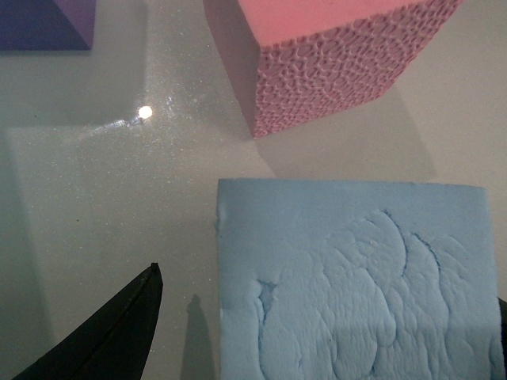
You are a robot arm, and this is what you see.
- Does the end effector have to travel left to line up with the block? (yes/no)
= no
